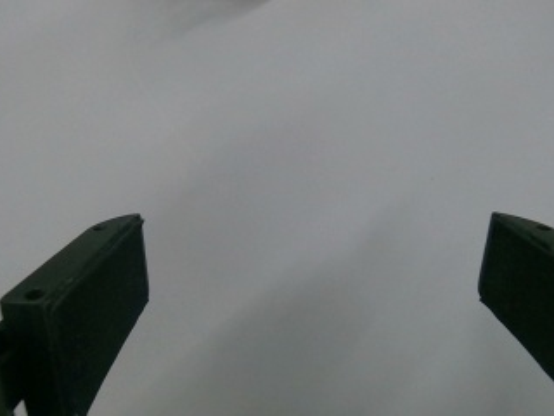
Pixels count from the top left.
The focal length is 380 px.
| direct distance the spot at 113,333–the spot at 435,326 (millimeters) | 106 |
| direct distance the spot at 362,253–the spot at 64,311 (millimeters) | 111 |
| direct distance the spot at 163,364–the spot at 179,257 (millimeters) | 42 |
